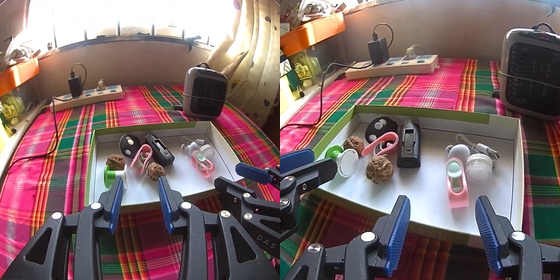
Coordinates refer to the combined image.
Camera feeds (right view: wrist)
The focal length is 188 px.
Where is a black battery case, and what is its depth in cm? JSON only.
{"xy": [409, 147], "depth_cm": 20.8}
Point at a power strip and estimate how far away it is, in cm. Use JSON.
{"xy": [394, 67], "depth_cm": 41.1}
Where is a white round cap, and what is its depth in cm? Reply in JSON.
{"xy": [478, 167], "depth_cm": 17.7}
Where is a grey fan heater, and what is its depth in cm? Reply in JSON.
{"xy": [541, 71], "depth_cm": 20.9}
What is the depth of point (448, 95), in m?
0.329
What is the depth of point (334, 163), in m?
0.133
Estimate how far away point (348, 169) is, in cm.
20.2
